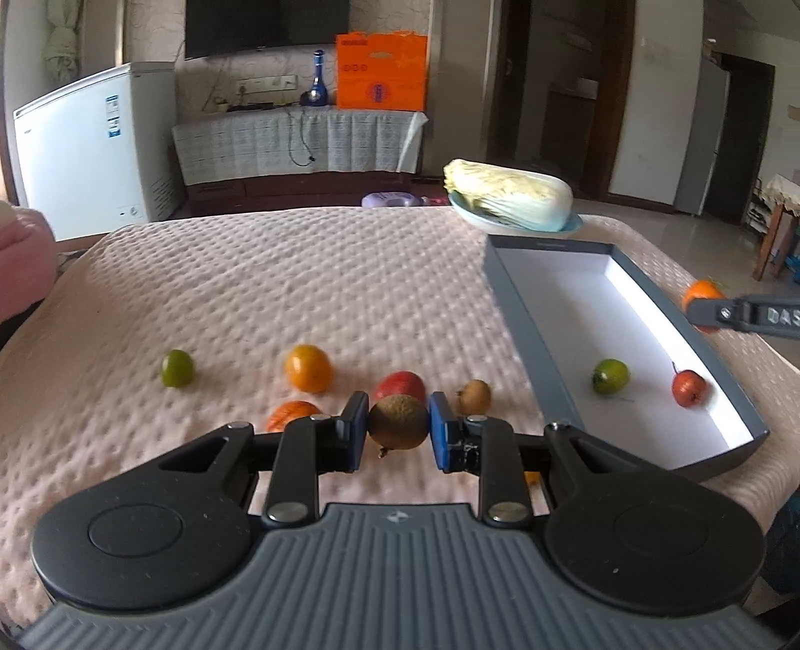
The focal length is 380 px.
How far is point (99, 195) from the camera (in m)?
1.31
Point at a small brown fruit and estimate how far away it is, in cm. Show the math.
Pixel: (474, 395)
Opposite edges: (457, 398), (491, 398)
Apparent size = 491 − 457 = 34 px
Actual size ≈ 2.3 cm
Depth = focal length × actual size / apparent size = 380 × 2.3 / 34 = 25.7 cm
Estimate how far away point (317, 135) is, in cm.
157.9
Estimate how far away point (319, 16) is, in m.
1.49
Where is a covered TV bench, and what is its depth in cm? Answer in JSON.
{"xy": [300, 145], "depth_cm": 159.8}
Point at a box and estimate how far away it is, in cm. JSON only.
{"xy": [520, 320], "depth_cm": 29.6}
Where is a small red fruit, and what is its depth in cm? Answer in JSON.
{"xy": [689, 388], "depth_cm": 23.3}
